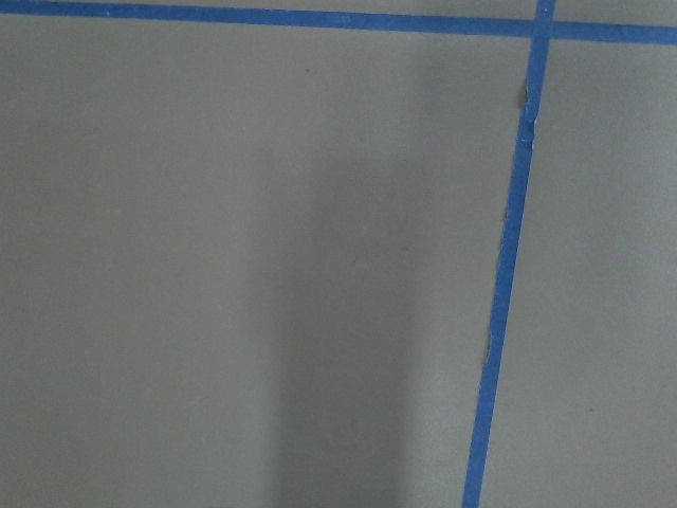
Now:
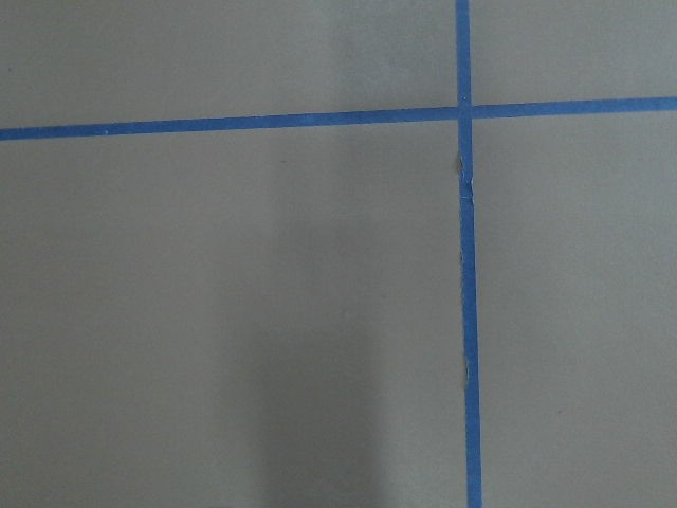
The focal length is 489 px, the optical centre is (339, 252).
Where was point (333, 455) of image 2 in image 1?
[324, 414]
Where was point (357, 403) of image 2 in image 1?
[357, 363]
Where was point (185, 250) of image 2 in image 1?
[185, 164]
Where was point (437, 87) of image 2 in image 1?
out of view
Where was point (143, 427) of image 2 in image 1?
[127, 351]
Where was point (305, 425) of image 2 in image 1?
[297, 377]
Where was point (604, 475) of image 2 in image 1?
[629, 487]
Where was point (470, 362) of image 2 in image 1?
[494, 338]
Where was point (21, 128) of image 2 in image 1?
[16, 0]
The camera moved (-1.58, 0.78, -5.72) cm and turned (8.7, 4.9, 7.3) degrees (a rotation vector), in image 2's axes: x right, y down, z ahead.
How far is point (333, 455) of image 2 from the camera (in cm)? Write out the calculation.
Match in image 1: (324, 414)
Lens distortion: small
Corrected for the turn = (324, 414) rotated by (-8.7, -4.9, -7.3) degrees = (307, 506)
Parallax in y = 506 - 455 = 51 px
Pixels from centre = 506 - 252 = 254 px
Depth = (focal length × move down - pixels from centre × move ahead) / parallax = (489 × 0.78 - 254 × (-5.72)) / 51 = (381.42 - (-1452.88)) / 51 = 1834.3 / 51 = 36.0 cm
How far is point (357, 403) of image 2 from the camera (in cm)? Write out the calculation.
Match in image 1: (357, 363)
Lens distortion: small
Corrected for the turn = (357, 363) rotated by (-8.7, -4.9, -7.3) degrees = (335, 444)
Parallax in y = 444 - 403 = 41 px
Pixels from centre = 444 - 252 = 192 px
Depth = (focal length × move down - pixels from centre × move ahead) / parallax = (489 × 0.78 - 192 × (-5.72)) / 41 = (381.42 - (-1098.24)) / 41 = 1479.66 / 41 = 36.1 cm
